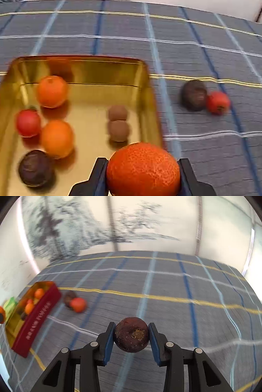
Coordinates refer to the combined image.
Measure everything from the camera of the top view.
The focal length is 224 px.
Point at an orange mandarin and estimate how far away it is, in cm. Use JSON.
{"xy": [144, 173], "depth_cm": 9.4}
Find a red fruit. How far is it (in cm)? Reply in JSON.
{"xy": [218, 103], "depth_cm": 28.8}
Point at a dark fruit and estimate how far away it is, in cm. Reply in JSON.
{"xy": [194, 95], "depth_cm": 28.9}
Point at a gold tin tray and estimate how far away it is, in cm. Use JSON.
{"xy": [87, 68], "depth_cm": 28.1}
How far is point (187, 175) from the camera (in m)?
0.096
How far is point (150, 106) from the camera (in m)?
0.248
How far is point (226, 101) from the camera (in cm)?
29.2
